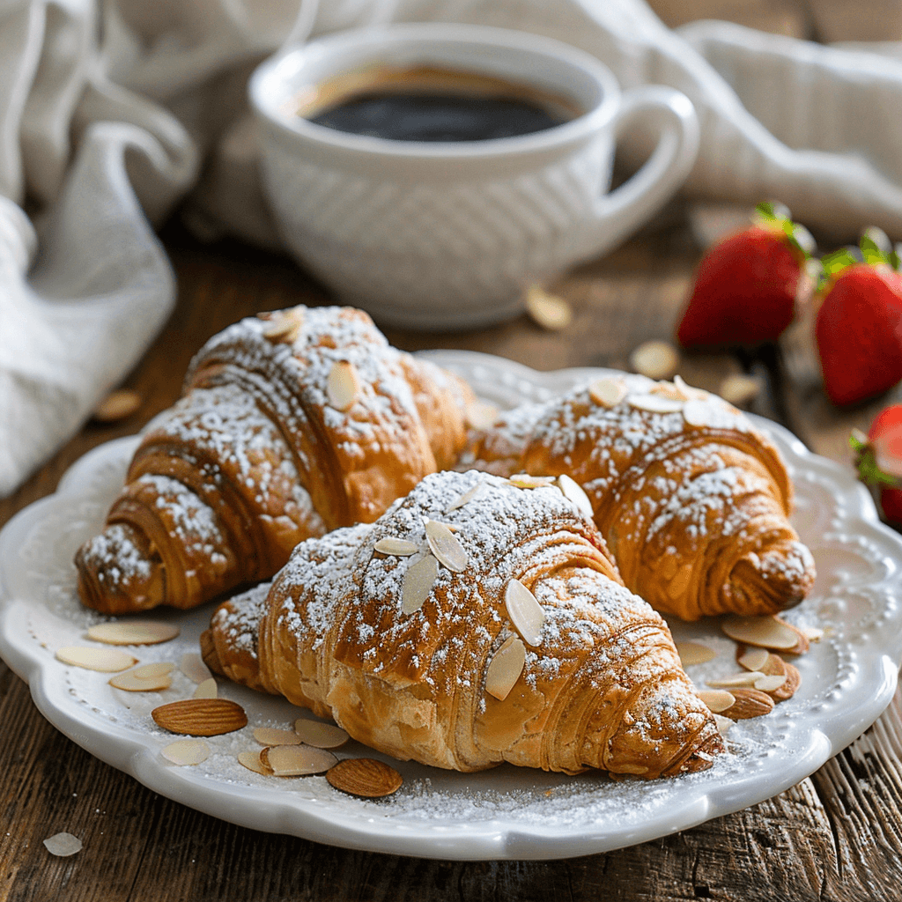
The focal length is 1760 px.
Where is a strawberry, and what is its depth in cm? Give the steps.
Position in the image: (749, 284)
Edges: (697, 346), (795, 224)
Size in the image = √((795 - 697)² + (346 - 224)²) = 156 px
Physical size ≈ 4.9 cm
Distance = focal length × physical size / size in the image = 1760 × 4.9 / 156 = 55.3 cm
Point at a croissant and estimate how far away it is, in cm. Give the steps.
Position in the image: (472, 637)
Edges: (233, 597), (710, 713)
Size in the image = √((710 - 233)² + (713 - 597)²) = 491 px
Physical size ≈ 10.2 cm
Distance = focal length × physical size / size in the image = 1760 × 10.2 / 491 = 36.6 cm
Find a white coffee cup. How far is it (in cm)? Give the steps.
Position in the image: (458, 189)
Edges: (267, 186), (692, 160)
Size in the image = √((692 - 267)² + (186 - 160)²) = 426 px
Physical size ≈ 13.1 cm
Distance = focal length × physical size / size in the image = 1760 × 13.1 / 426 = 54.1 cm
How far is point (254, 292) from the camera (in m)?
0.589
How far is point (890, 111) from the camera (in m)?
0.615
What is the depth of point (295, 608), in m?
0.382
